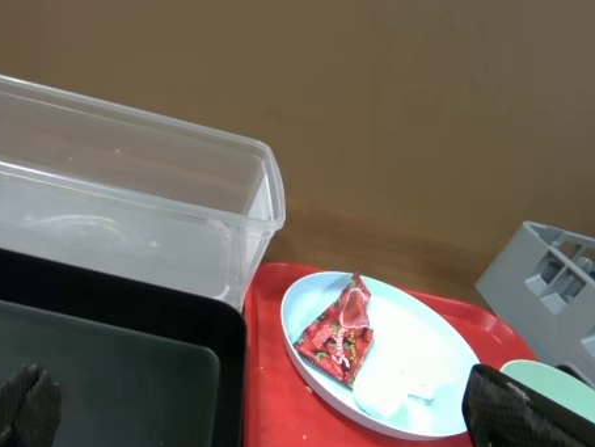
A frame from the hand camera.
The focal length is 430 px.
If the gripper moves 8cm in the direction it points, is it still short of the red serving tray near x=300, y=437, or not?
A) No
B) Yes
B
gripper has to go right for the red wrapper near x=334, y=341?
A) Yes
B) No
A
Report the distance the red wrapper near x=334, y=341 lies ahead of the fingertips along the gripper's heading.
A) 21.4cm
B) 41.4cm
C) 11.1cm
A
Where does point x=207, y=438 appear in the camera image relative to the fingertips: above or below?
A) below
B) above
A
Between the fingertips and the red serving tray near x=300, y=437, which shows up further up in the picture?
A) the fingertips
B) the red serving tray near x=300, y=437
A
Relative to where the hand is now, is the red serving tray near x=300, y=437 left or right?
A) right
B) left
A
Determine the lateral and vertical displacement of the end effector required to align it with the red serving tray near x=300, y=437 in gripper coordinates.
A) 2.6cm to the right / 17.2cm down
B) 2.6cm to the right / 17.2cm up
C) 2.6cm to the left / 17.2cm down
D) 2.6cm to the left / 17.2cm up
A
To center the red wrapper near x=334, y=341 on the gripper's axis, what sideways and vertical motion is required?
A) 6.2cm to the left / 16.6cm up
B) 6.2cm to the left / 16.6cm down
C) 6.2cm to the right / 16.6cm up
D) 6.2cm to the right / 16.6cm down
D
